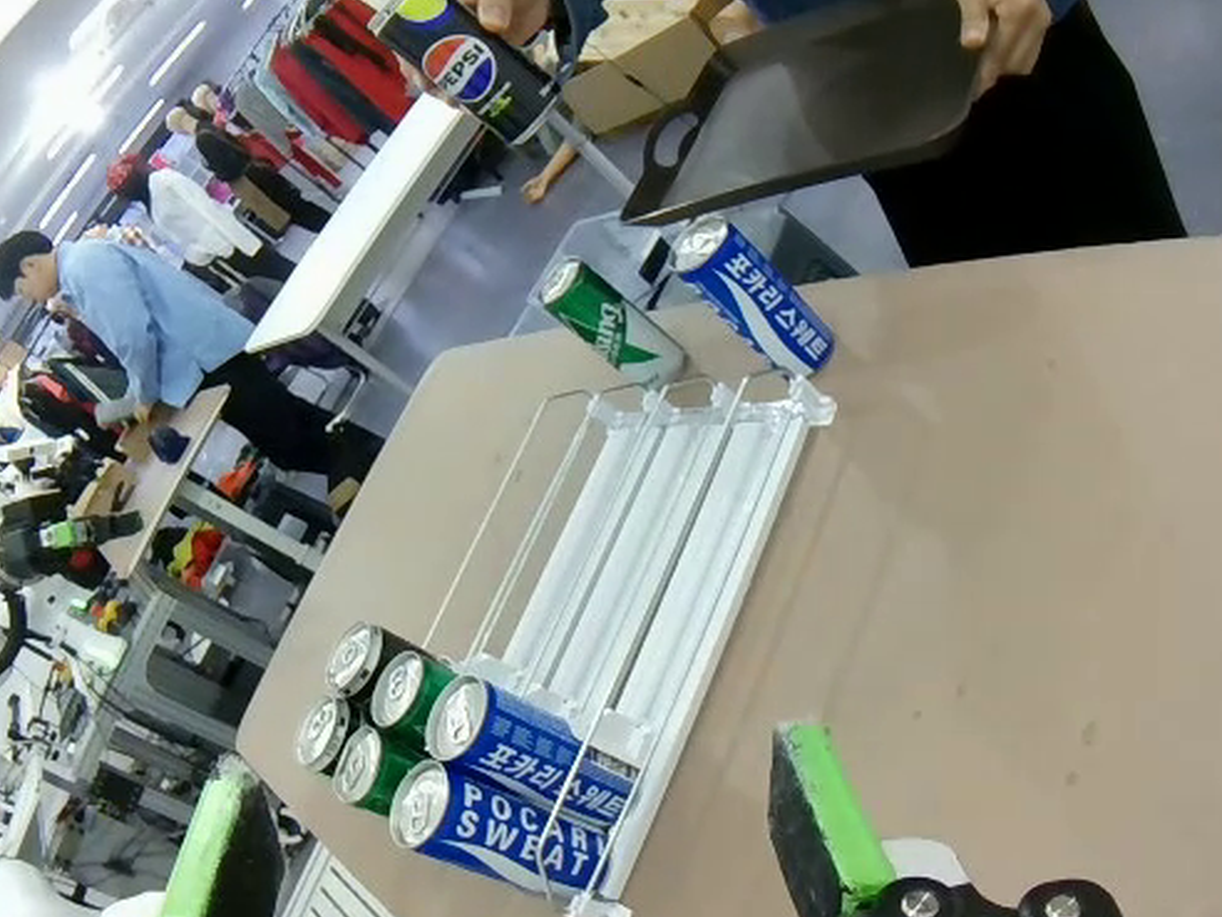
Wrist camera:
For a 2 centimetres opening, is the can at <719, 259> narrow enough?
nope
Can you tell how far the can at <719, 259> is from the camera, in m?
about 0.58 metres
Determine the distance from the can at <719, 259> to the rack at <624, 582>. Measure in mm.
about 242 millimetres
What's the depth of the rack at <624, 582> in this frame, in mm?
about 665 millimetres
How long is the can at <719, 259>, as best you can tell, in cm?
about 14 centimetres
